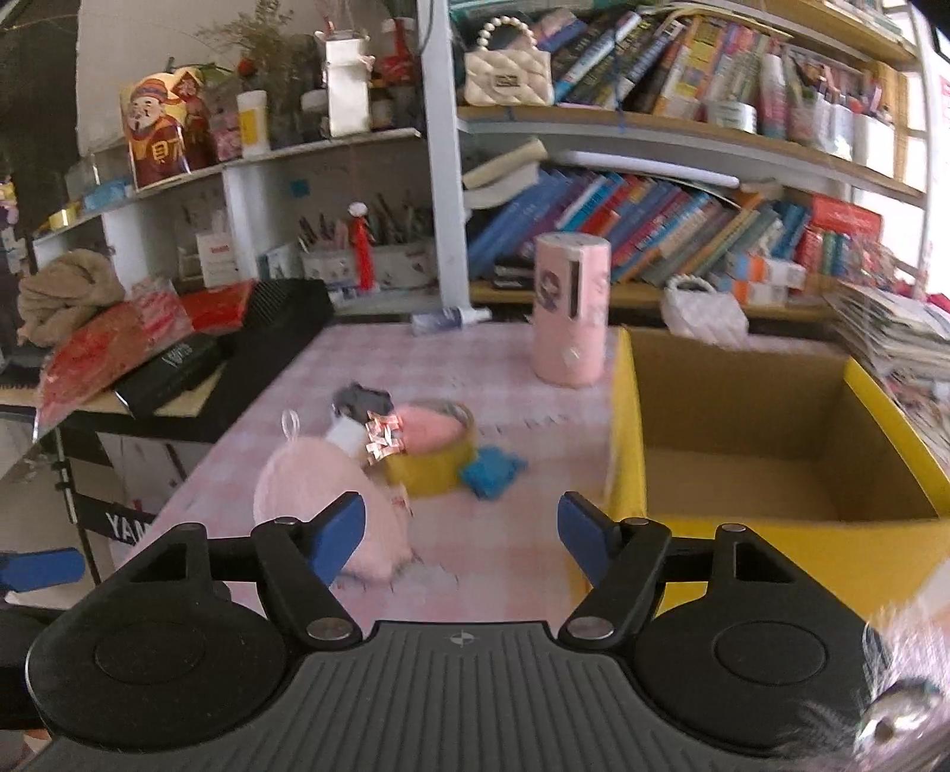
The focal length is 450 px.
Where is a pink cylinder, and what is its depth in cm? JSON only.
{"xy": [572, 263], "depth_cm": 42.6}
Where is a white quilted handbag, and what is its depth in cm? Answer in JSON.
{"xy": [509, 79], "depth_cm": 49.8}
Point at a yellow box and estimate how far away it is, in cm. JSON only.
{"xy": [789, 446], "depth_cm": 34.7}
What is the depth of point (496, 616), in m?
0.259
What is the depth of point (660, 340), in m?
0.342
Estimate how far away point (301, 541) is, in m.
0.093
